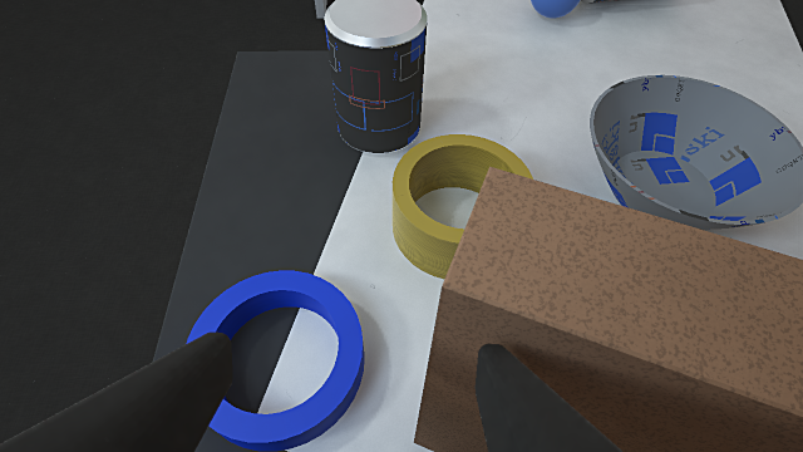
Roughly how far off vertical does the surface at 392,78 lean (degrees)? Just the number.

0

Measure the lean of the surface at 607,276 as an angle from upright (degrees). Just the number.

90

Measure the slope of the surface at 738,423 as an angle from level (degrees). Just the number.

90

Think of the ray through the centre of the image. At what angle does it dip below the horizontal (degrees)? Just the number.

54

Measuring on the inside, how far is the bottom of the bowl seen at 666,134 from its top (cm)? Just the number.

5.2

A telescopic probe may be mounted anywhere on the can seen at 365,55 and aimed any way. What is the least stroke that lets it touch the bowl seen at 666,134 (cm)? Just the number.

13.1

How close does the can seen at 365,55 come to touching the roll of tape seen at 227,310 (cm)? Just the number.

13.4

